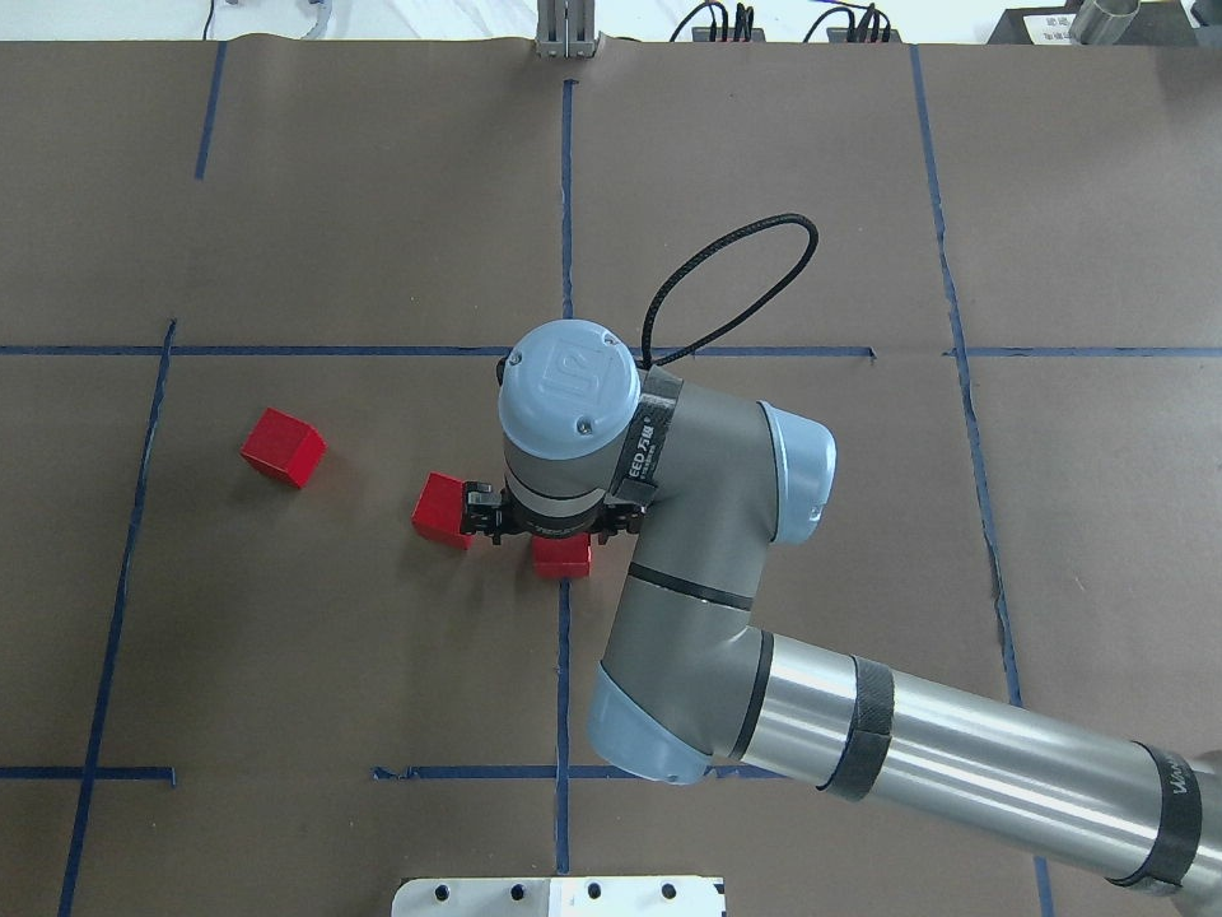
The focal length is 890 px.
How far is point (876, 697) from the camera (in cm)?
48.3
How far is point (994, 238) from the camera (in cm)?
94.6
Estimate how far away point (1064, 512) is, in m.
0.84
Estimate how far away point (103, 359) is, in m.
0.89
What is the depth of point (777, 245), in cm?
94.1
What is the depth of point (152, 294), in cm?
91.7
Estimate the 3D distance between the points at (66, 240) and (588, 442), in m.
0.74
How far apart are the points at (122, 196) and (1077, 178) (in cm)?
104.0
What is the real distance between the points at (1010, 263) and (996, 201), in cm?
8.0
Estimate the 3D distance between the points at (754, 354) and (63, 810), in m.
0.74
